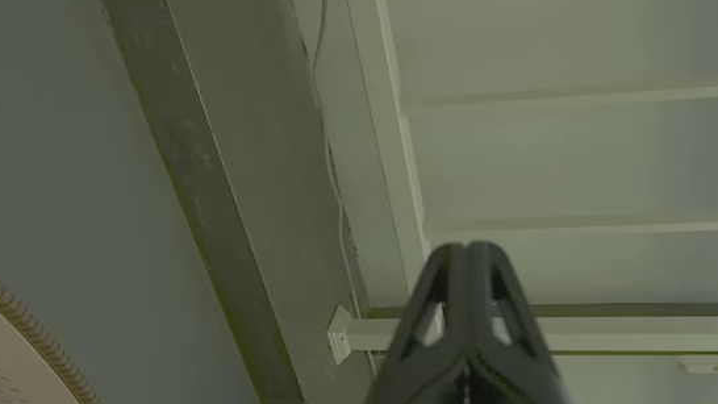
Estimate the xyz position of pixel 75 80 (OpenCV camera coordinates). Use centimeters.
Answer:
(-27.3, -11.7, 66.7)

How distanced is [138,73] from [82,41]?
2.79 inches

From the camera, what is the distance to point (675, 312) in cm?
105.1

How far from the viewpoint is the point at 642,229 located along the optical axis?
2.675 feet

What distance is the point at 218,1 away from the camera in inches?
31.10

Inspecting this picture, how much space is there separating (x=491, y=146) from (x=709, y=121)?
33.7 centimetres

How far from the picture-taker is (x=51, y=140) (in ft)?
2.08

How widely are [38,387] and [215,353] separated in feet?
1.33

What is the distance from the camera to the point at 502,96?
0.78 meters

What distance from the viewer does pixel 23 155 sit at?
60.3cm

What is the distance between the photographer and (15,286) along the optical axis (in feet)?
1.92

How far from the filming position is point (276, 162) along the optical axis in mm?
907

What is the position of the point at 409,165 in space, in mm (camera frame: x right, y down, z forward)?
(68, -49, 861)

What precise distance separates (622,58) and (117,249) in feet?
2.40

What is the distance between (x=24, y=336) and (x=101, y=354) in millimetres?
259

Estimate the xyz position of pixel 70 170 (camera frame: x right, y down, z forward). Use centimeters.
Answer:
(-27.3, -3.0, 65.3)

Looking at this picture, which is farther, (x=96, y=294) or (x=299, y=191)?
(x=299, y=191)

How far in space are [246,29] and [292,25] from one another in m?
0.15

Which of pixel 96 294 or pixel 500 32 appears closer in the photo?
pixel 96 294

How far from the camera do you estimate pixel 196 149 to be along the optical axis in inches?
30.30

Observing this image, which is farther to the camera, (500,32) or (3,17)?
(500,32)
